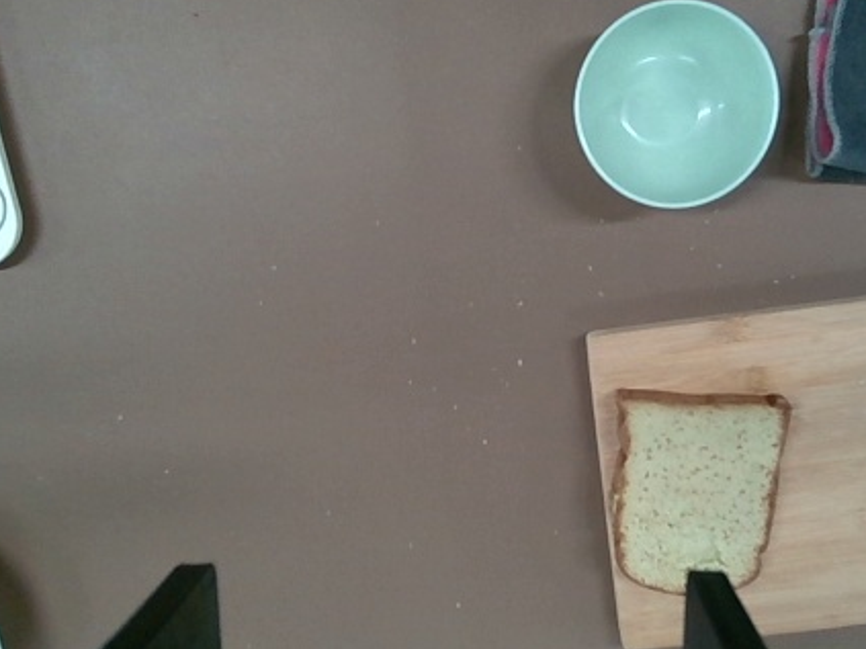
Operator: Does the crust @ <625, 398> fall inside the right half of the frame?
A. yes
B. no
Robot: A.
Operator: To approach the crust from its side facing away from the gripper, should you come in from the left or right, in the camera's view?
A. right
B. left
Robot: A.
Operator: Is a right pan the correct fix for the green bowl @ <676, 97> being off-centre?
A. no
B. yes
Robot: B.
